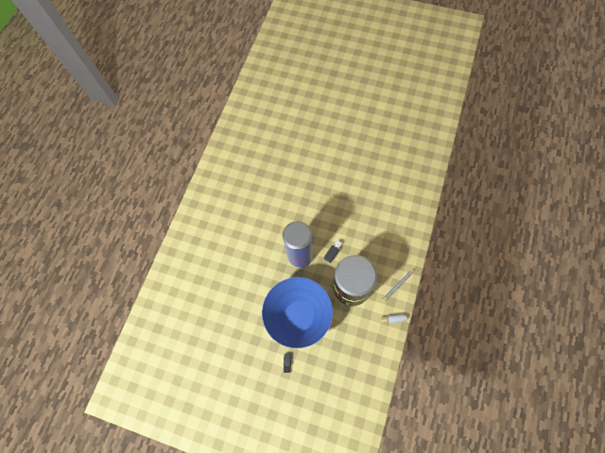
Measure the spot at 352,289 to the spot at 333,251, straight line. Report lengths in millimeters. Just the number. 139
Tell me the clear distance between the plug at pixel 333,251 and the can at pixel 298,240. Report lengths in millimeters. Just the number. 21
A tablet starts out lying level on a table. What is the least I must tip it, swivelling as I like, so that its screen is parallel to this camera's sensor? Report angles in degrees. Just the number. 20
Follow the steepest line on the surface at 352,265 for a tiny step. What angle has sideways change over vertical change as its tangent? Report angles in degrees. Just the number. 90
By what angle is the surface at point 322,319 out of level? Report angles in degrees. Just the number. 59
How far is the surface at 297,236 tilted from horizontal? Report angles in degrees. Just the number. 0
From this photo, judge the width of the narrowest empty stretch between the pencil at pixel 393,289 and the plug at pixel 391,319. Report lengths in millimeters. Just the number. 28
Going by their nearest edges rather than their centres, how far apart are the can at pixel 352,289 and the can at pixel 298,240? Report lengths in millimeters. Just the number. 59
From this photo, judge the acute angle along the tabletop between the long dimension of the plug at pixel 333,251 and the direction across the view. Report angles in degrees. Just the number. 56
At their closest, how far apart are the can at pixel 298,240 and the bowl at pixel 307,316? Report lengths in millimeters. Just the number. 33
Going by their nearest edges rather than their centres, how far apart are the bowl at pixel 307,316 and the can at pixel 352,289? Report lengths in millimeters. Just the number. 18
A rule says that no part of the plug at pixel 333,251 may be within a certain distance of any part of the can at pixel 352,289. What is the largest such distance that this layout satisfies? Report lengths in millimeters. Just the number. 28
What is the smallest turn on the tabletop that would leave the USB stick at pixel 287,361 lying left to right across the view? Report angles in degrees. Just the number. 87
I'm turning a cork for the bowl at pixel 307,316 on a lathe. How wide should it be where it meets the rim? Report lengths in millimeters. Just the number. 127
